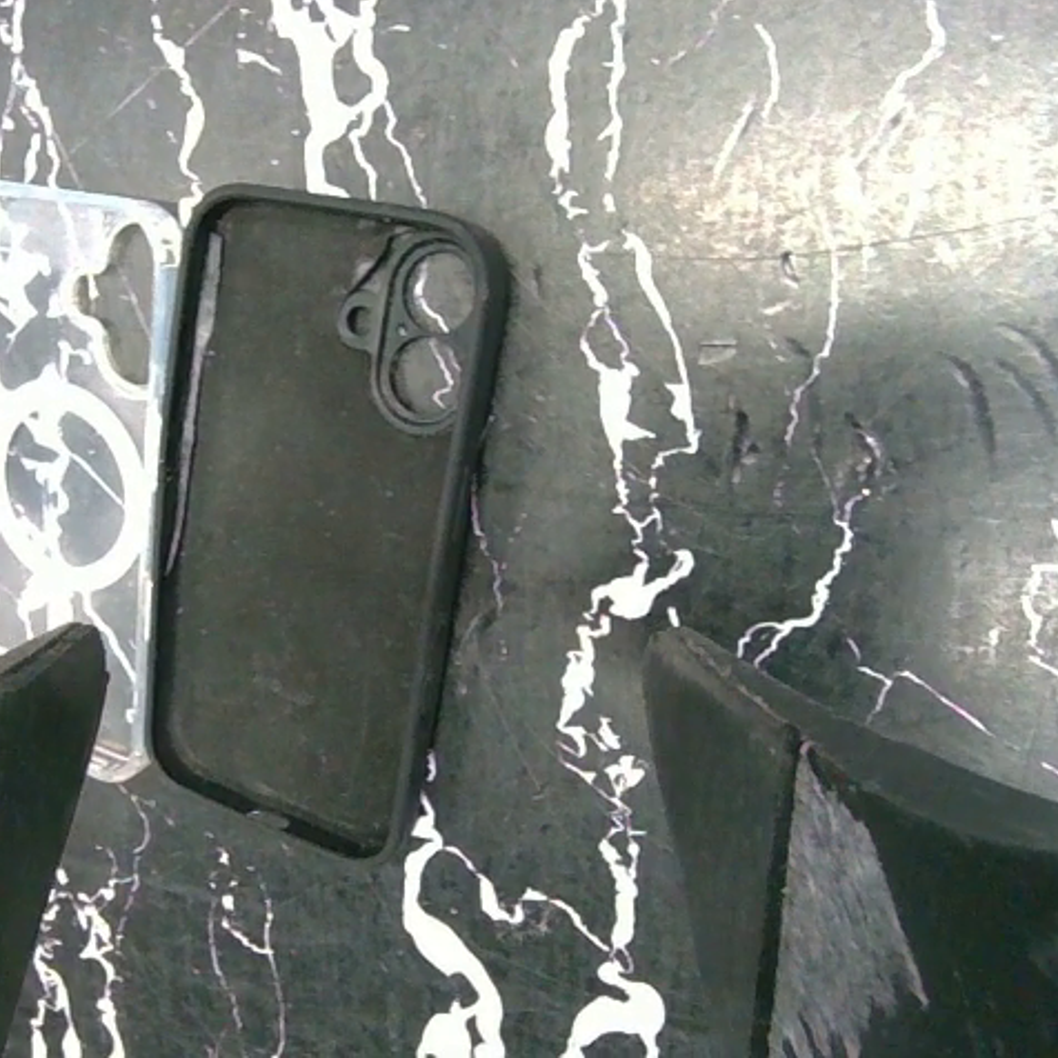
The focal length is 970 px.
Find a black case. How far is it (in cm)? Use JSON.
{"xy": [316, 481], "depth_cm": 22.2}
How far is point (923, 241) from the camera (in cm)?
16.5
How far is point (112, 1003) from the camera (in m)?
0.293
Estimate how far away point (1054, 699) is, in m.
0.171
